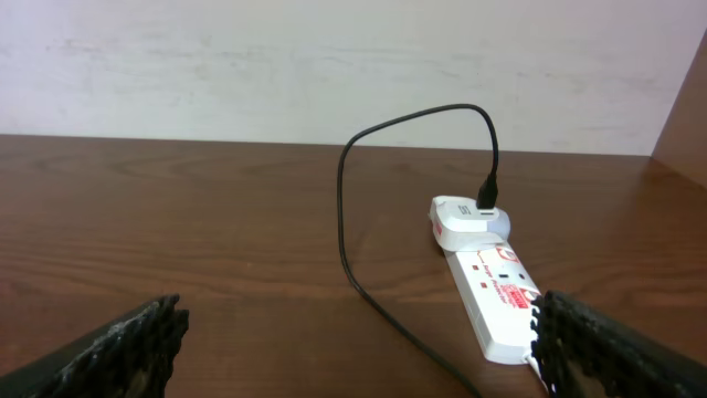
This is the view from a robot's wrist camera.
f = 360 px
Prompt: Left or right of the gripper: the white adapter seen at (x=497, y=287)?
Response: right

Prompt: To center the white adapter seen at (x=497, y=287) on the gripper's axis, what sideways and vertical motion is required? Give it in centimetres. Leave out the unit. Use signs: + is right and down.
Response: [12.1, 12.0]

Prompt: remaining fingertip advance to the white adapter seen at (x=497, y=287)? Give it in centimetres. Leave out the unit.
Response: 16.8

